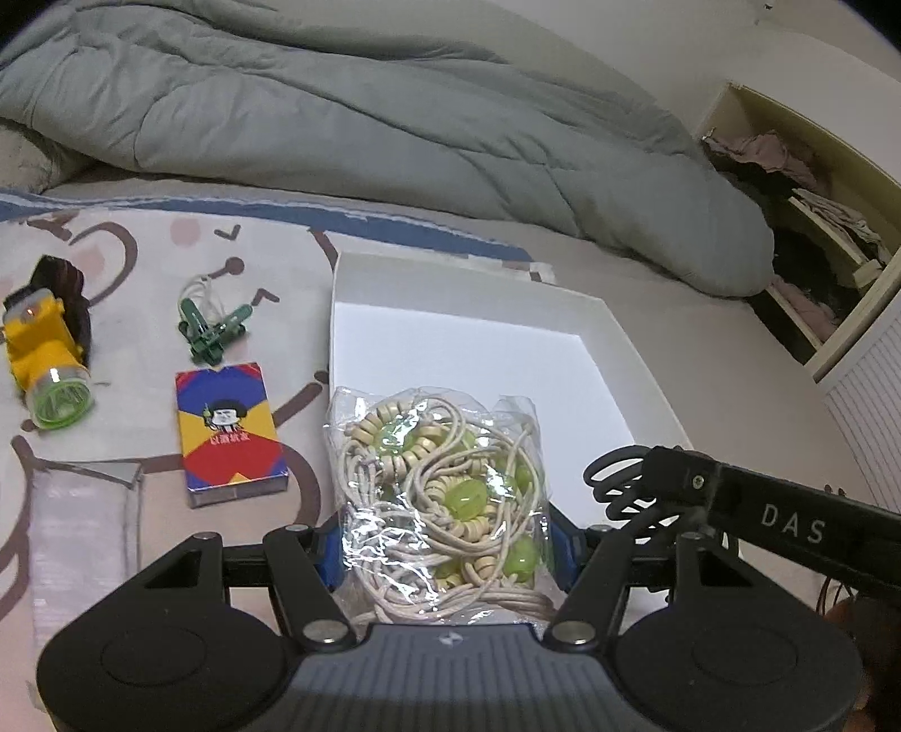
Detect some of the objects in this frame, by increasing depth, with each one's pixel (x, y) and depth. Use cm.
clear plastic packet: [441, 496], 13.5 cm
green plastic clip: [208, 343], 24.9 cm
white box: [398, 325], 34.6 cm
gray blanket: [230, 90], 38.5 cm

